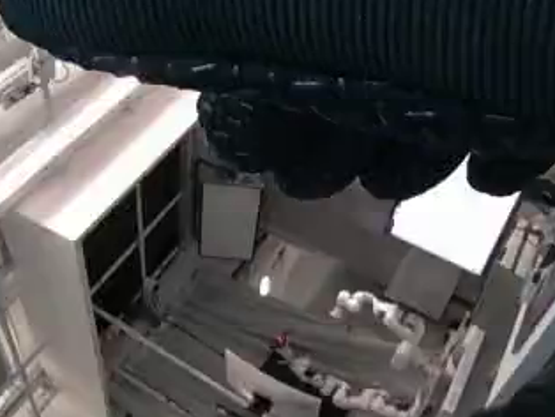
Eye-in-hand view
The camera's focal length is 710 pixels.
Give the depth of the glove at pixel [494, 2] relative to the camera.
That's 2.6 inches.
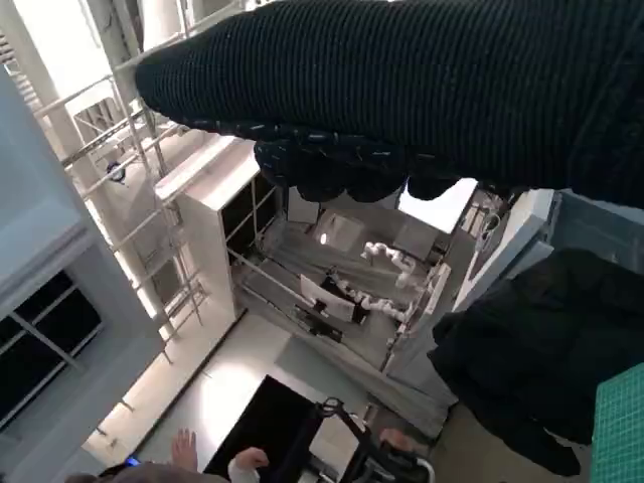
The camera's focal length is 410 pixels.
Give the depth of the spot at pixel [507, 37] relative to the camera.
That's 2.4 inches.
